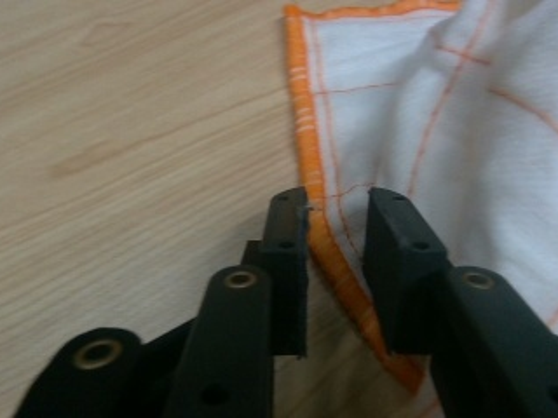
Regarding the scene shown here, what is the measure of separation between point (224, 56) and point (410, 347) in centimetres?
12.7

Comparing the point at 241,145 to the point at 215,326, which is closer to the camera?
the point at 215,326

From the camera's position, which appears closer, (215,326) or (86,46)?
(215,326)

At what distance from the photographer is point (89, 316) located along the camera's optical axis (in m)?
0.11

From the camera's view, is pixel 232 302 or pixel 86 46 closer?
pixel 232 302

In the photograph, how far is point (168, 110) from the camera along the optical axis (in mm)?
140

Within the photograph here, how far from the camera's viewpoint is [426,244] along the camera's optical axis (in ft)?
0.24

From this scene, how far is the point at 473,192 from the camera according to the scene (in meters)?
0.10

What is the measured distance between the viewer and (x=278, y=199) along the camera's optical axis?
0.10 m

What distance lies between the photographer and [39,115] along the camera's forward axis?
0.14m

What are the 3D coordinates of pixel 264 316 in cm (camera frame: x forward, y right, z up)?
(6.3, -0.2, -1.8)

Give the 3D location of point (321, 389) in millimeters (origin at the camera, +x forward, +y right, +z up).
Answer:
(96, 11, -46)

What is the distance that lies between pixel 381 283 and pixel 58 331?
0.288ft

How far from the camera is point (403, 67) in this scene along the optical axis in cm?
13.7

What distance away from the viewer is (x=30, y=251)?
11.8 cm

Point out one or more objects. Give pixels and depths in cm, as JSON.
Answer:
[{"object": "hem", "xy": [313, 164], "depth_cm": 12.5}]

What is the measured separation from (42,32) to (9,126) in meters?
0.05

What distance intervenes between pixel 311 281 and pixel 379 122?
57 millimetres
